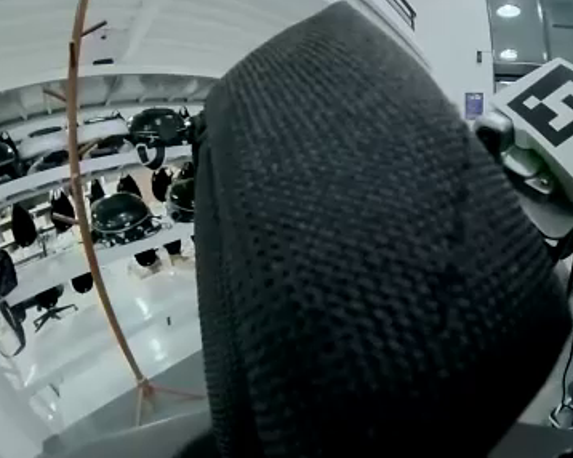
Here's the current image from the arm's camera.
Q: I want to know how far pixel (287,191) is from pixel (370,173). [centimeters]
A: 2.1 cm
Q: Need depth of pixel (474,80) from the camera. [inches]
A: 118.7 in
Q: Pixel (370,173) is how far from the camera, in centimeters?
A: 5.6 cm
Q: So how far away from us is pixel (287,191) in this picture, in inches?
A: 2.4 in
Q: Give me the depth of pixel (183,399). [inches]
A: 39.1 in
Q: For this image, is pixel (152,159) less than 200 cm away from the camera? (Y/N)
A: Y
